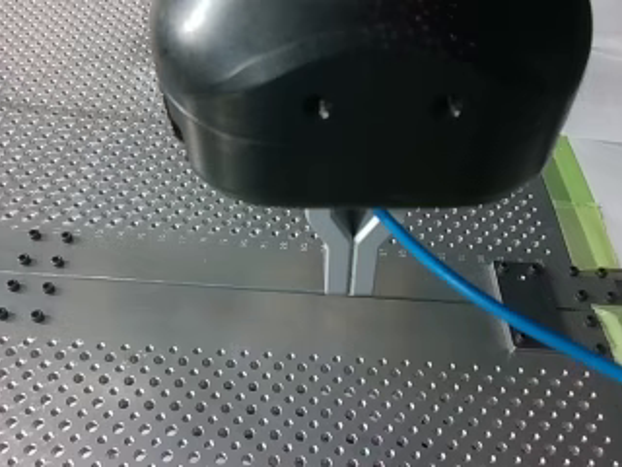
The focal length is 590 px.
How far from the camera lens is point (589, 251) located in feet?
2.02

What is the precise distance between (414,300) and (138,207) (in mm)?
291

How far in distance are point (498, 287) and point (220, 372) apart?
0.28 metres

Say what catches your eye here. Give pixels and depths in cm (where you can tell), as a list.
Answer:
- blue cable (488, 308)
- green tape (580, 209): 65.7 cm

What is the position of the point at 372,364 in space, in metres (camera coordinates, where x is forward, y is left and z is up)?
(0.505, -0.053, -0.113)

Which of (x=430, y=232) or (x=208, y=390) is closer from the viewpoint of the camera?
(x=208, y=390)

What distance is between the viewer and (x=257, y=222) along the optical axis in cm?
60.2

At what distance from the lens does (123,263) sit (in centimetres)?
55.3

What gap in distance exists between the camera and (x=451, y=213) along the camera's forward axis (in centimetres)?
63.7

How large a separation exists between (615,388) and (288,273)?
1.000 ft

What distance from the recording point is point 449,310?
55.1 cm

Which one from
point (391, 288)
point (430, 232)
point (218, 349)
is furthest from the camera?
point (430, 232)

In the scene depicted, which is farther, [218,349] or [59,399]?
[218,349]

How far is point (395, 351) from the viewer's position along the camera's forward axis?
0.52 m

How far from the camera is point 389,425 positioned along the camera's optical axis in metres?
0.47

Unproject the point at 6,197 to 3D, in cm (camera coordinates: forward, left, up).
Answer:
(59.4, 30.5, 3.6)

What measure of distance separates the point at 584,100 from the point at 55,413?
742 millimetres

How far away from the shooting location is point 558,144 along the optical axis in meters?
0.73
